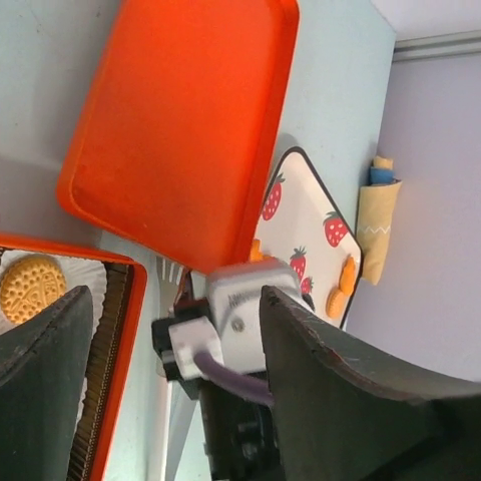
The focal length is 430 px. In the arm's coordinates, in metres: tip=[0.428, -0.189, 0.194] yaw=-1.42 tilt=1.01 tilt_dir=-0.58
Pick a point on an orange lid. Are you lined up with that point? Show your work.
Orange lid: pixel (163, 174)
Spot straight below the gripper: (6, 243)
Error right in the picture ≈ 0.166 m
Error up in the picture ≈ 0.031 m
Picture right, in the arm's axes = (cos(yaw), sin(yaw)) = (cos(-1.42), sin(-1.42)) = (0.150, -0.989)
Picture up, in the arm's axes = (-sin(yaw), cos(yaw)) = (0.989, 0.150)
Move = error right × picture right + error up × picture up = 0.166 × (0.150, -0.989) + 0.031 × (0.989, 0.150) = (0.056, -0.160) m
Target = tip + move = (0.428, -0.189) + (0.056, -0.160) = (0.484, -0.349) m
Distance to move = √(0.056² + (-0.160)²) = 0.170 m
Lined up (within 0.02 m)? 0.170 ≥ 0.02, so no
